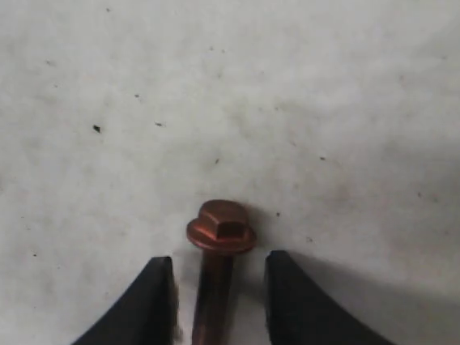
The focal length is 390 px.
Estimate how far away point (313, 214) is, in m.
0.111
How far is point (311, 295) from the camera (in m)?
0.086
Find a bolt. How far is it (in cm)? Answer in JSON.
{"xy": [220, 231], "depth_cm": 10.3}
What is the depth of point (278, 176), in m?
0.112
